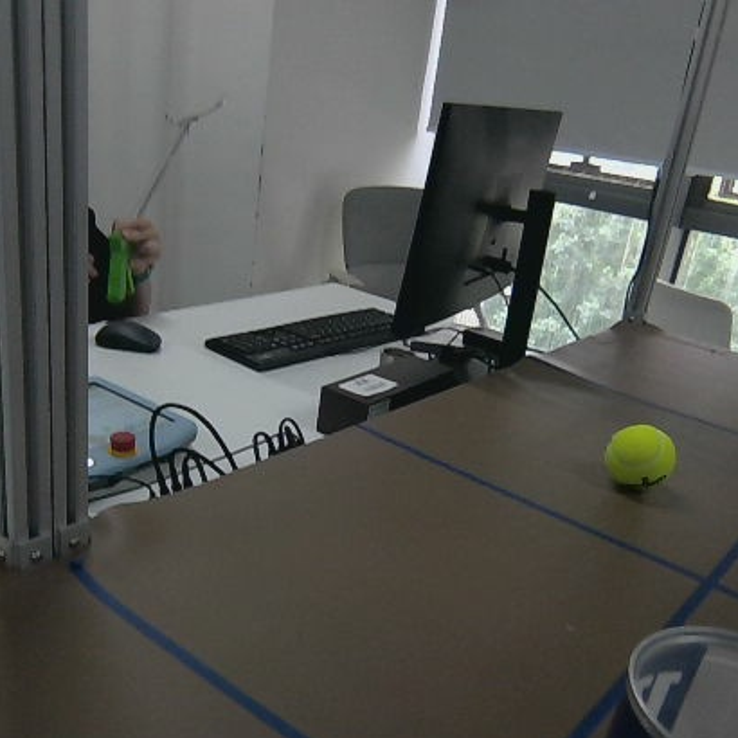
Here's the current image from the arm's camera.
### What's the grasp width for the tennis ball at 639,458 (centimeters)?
7.2 centimetres

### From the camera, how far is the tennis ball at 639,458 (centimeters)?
89.4 centimetres

